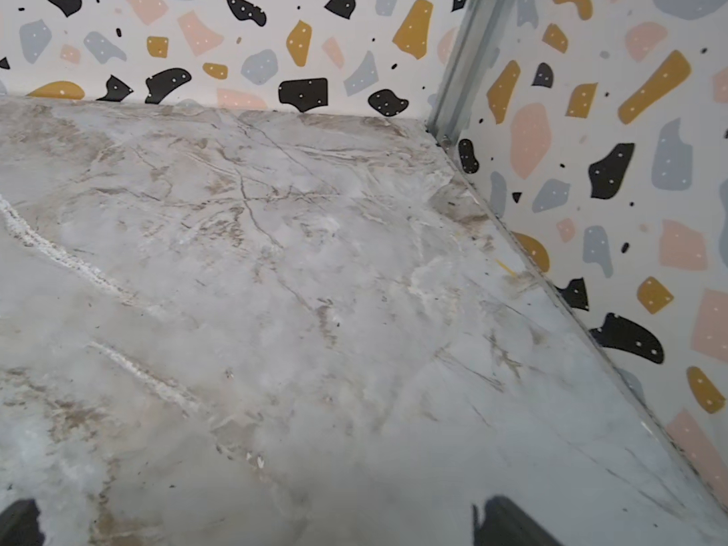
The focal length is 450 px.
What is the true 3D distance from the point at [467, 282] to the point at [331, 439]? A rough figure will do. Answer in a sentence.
The real-world distance between the point at [467, 282] and the point at [331, 439] is approximately 16 cm.
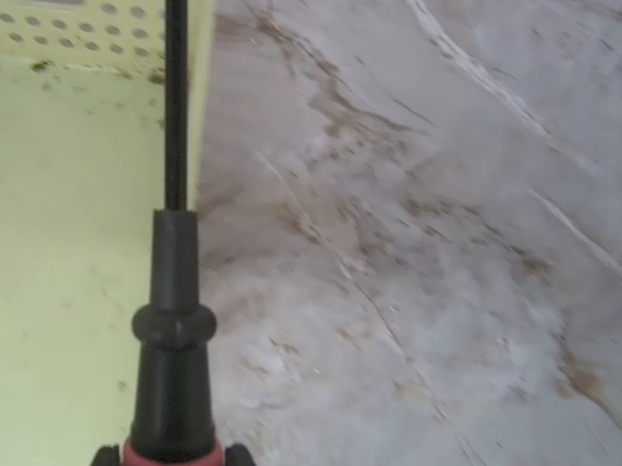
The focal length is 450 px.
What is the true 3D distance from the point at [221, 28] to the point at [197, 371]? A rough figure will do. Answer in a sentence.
The real-world distance between the point at [221, 28] and the point at [197, 371] is approximately 25 cm.
